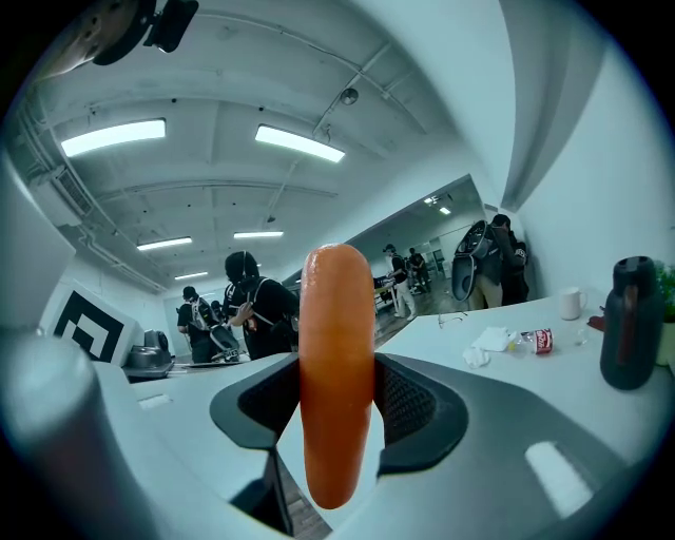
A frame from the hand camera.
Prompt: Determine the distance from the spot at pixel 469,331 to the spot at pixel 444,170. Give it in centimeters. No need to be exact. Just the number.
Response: 253

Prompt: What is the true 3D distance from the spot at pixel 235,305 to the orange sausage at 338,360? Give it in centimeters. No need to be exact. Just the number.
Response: 104

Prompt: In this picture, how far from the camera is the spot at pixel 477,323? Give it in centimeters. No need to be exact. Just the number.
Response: 55

